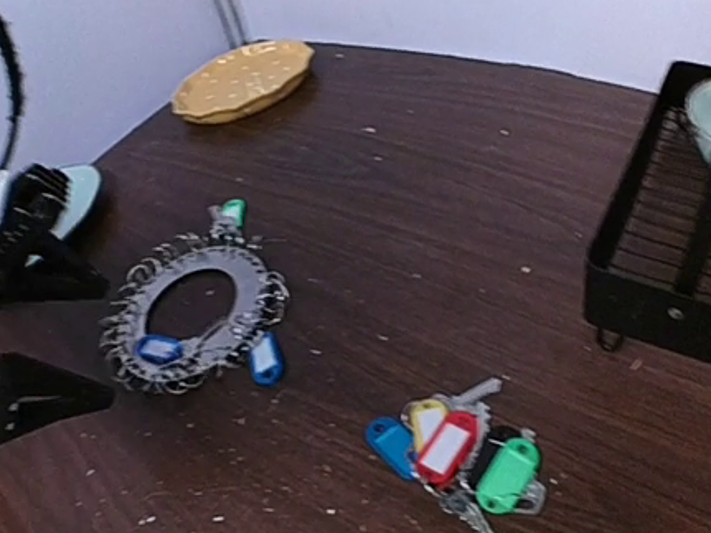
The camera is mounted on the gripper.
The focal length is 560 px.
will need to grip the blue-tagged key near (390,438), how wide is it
Probably around 2.4 cm.
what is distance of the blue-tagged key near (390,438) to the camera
Roughly 32.3 cm.
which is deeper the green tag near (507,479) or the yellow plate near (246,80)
The yellow plate is the more distant one.
